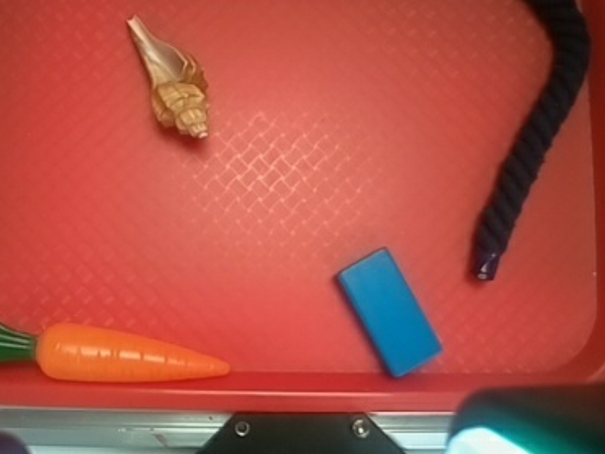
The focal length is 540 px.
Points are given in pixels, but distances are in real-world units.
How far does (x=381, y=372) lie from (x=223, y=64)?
18.5cm

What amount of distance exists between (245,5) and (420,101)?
0.358ft

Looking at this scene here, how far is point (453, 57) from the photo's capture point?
310 millimetres

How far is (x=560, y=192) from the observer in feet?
1.005

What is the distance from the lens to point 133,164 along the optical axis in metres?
0.280

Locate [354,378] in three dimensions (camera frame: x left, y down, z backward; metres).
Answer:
(-0.028, 0.078, -0.275)

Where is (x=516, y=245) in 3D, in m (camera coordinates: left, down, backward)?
(-0.117, 0.010, -0.299)

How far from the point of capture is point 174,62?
27.1 centimetres

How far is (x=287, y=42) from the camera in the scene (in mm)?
300

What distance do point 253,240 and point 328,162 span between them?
0.058m

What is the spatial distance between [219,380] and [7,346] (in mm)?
107

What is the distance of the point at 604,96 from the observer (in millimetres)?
308

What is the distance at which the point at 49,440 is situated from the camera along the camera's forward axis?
256 mm

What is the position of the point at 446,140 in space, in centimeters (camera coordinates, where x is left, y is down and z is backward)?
(-7.9, -4.7, -30.3)

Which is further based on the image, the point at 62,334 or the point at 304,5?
the point at 304,5

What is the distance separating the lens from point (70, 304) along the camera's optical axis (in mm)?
266

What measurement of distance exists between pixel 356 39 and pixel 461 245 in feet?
0.415

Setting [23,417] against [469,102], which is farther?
[469,102]

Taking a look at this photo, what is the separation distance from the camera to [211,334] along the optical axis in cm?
27.2

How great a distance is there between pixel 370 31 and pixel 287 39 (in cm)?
4.6

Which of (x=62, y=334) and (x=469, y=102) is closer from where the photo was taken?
(x=62, y=334)
